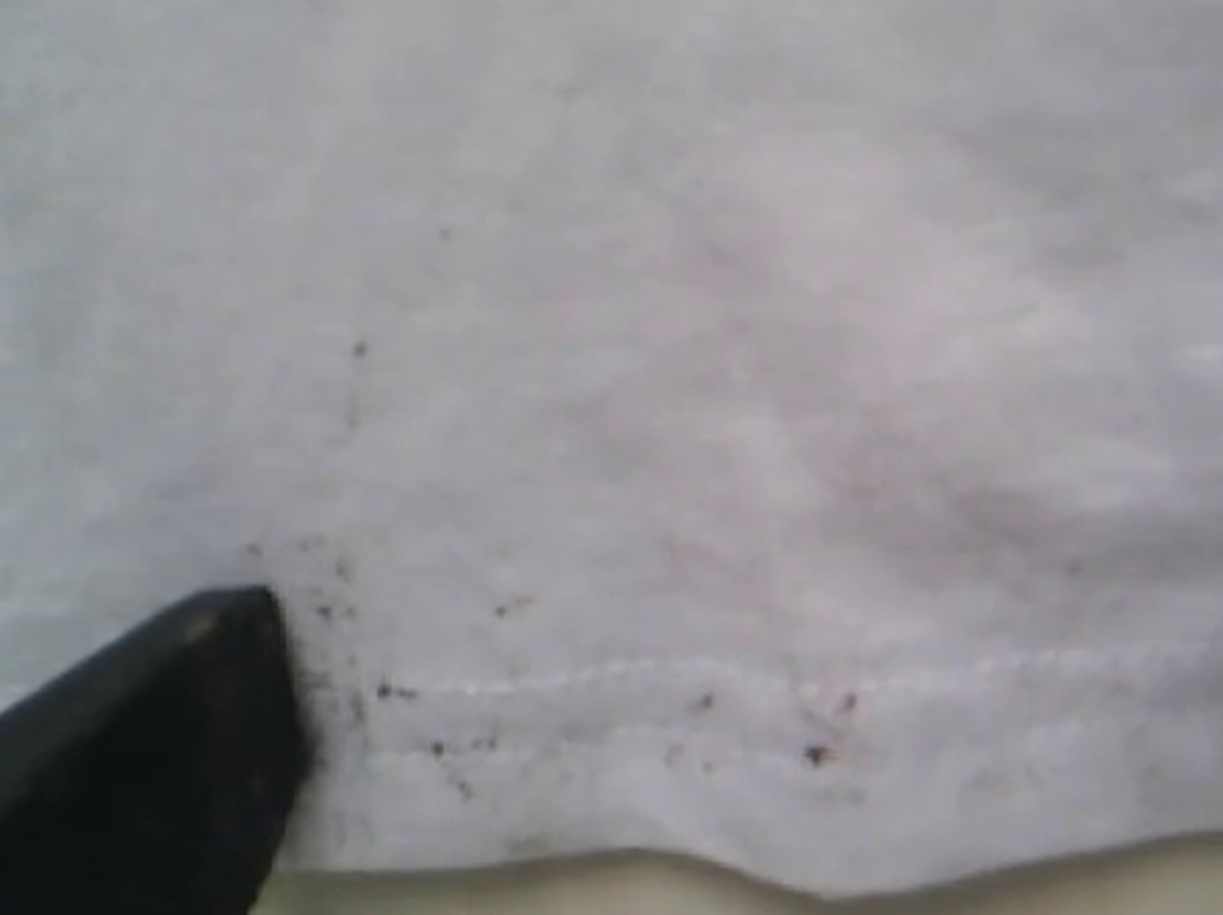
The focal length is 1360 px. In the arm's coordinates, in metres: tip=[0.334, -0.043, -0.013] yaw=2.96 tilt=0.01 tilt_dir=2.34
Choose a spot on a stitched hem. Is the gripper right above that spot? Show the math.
Stitched hem: pixel (822, 719)
Where the gripper would land: (834, 668)
Offset right in the image ≈ -0.001 m
Offset up in the image ≈ -0.005 m
Image right, in the arm's axes = (cos(yaw), sin(yaw)) = (cos(2.96), sin(2.96)) = (-0.984, 0.181)
Image up, in the arm's axes = (-sin(yaw), cos(yaw)) = (-0.181, -0.984)
Move = offset right * image right + offset up * image up = -0.001 * (-0.984, 0.181) + (-0.005) * (-0.181, -0.984) = (0.002, 0.005) m
Target = tip + move = (0.334, -0.043) + (0.002, 0.005) = (0.336, -0.038) m
Length of the move = sqrt(0.002^2 + 0.005^2) = 0.005 m
Lined up (within 0.02 m)? 0.005 < 0.02, so yes
